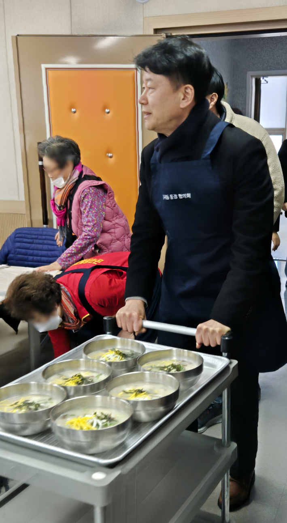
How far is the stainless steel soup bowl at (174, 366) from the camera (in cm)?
118.0
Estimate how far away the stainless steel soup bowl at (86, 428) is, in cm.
82.6
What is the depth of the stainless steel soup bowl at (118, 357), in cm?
128.3
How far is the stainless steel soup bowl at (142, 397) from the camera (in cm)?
93.2
